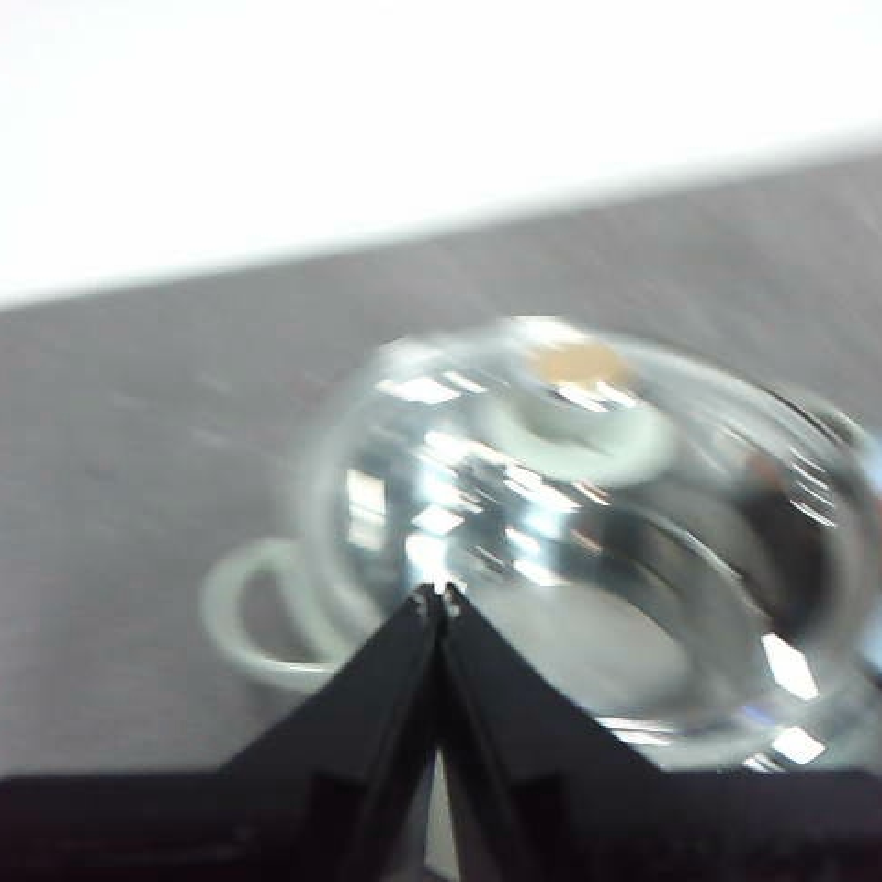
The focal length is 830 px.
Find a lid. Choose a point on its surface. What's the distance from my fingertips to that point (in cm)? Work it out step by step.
Where the fingertips would meet: at (435, 610), depth ≈ 13.3 cm
Lid: at (656, 524), depth ≈ 42.7 cm
Ahead = object depth - fingertip depth = 42.7 - 13.3 = 29.4 cm
Right of the fingertips ≈ 11.3 cm
Down from the fingertips ≈ 1.5 cm
Distance = √(ahead² + right² + down²) = √(29.4² + 11.3² + 1.5²) = 31.5 cm
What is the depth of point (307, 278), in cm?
77.1
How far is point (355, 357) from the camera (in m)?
0.667
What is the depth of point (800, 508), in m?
0.364
